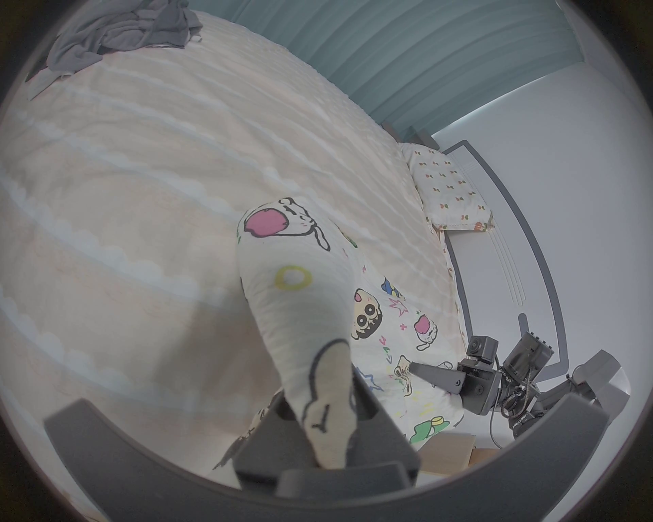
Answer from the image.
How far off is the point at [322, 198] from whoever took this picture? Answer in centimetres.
About 24 cm.
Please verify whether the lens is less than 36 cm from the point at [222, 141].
Yes
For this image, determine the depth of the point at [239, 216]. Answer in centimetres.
Close to 15 cm.
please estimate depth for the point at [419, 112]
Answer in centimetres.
Roughly 106 cm.
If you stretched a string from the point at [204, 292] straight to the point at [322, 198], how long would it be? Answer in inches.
Roughly 8 in in a straight line.
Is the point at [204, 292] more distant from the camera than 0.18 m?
No
